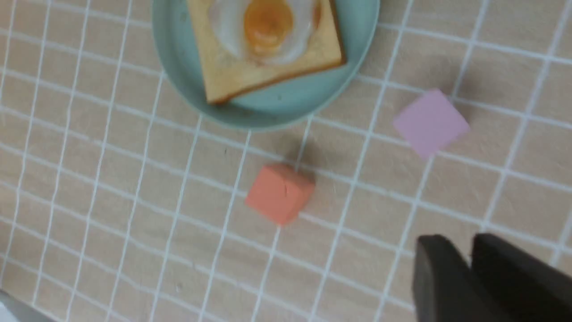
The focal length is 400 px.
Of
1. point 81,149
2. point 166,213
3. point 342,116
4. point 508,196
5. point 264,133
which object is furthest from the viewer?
point 81,149

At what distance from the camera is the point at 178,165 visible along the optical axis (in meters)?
0.368

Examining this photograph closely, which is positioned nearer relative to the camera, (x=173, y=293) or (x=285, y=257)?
(x=285, y=257)

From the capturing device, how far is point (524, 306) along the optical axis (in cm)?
8.2

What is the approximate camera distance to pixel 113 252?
1.317 ft

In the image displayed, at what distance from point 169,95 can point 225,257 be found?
15.4cm

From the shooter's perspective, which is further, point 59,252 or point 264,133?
point 59,252

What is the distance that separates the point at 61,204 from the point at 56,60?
146 mm

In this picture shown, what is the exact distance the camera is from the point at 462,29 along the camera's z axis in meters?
0.281

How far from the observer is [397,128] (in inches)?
10.56

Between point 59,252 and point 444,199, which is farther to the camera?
point 59,252

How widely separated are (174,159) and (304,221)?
0.134m

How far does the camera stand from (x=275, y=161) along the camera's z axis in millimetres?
336

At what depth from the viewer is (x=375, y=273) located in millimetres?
316

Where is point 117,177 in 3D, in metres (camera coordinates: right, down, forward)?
(-0.171, 0.009, 0.393)

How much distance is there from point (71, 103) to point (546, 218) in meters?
0.424

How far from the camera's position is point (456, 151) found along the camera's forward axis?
28.9 cm

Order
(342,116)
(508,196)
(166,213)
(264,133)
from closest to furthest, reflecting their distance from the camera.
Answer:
(508,196), (342,116), (264,133), (166,213)

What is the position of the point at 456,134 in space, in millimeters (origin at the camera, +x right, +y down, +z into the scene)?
(102, -21, 257)

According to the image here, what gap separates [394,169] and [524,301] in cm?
22.5

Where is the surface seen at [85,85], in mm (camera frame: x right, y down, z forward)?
(-204, -81, 398)

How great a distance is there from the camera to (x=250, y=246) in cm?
35.0

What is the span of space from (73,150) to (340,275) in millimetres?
291
